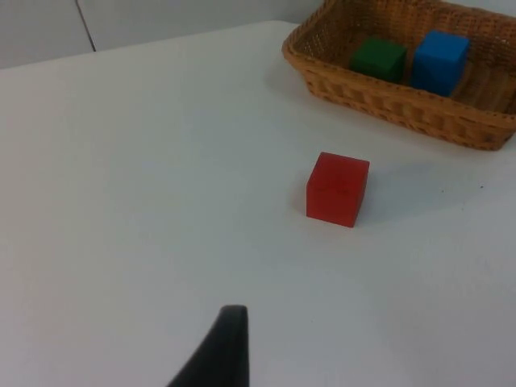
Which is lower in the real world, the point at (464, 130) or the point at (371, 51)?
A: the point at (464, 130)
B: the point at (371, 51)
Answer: A
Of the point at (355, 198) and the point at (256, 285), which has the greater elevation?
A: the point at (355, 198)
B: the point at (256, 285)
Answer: A
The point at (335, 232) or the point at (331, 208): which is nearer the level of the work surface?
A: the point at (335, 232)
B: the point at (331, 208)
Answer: A
